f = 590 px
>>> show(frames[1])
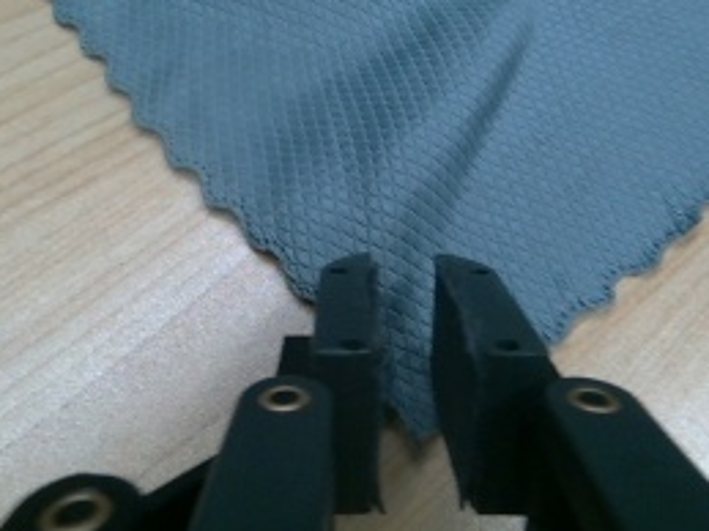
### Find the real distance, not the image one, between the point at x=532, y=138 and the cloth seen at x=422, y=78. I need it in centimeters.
3.0

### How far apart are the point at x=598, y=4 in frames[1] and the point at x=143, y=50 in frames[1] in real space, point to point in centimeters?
11.5

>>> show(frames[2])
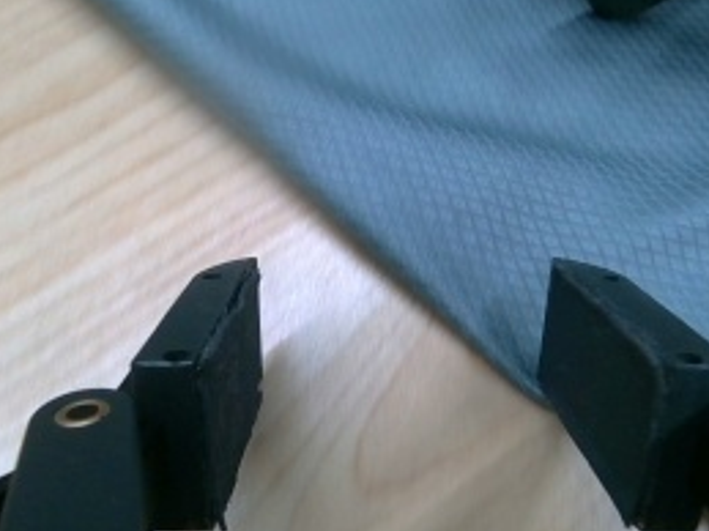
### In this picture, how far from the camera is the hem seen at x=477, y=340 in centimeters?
11.0

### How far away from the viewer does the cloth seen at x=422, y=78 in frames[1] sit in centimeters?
13.8

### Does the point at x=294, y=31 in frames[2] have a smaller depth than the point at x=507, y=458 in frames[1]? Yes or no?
no

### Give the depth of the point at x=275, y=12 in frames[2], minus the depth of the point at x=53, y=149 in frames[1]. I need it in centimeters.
2.4

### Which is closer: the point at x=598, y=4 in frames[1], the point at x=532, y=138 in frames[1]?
point at x=532, y=138 in frames[1]

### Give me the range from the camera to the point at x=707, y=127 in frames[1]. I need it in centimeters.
13.8

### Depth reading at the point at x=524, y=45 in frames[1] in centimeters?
14.5

